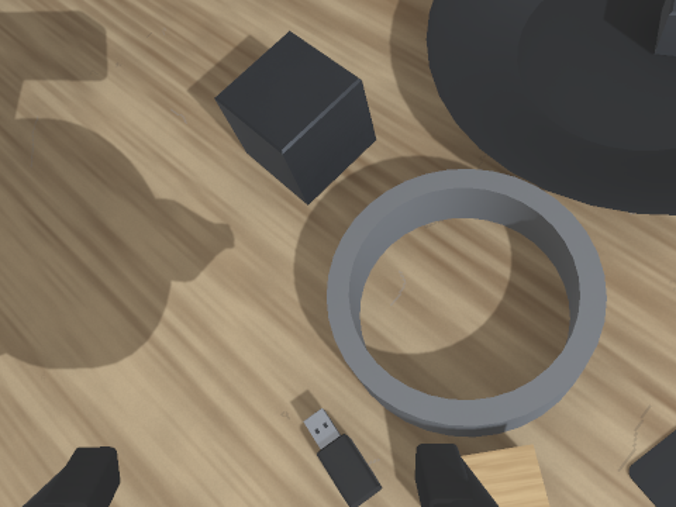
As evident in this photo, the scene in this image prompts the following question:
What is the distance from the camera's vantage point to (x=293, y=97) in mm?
236

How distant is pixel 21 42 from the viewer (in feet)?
1.12

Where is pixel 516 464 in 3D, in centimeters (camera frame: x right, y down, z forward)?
(5.2, 6.1, 18.3)

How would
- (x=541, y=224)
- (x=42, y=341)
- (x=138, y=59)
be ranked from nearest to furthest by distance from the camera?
(x=541, y=224), (x=42, y=341), (x=138, y=59)

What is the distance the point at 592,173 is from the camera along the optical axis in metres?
0.23

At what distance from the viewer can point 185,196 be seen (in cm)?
27.9

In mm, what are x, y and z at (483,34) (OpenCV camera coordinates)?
(62, -94, 269)

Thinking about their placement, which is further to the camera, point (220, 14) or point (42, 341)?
point (220, 14)

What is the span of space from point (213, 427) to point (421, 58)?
18.2cm

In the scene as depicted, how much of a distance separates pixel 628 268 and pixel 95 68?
0.27m

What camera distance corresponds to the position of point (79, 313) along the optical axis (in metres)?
0.27

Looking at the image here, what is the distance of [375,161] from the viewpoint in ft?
0.88

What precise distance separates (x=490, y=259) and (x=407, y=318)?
3.9cm

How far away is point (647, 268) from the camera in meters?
0.23

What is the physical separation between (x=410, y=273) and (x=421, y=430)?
5.9cm

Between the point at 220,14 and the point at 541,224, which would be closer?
the point at 541,224

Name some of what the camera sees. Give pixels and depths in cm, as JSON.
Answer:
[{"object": "plug", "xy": [342, 461], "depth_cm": 20.7}, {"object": "plate", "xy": [613, 102], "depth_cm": 25.1}, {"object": "block", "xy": [510, 476], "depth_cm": 18.2}]

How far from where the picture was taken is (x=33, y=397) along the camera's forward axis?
0.25 m
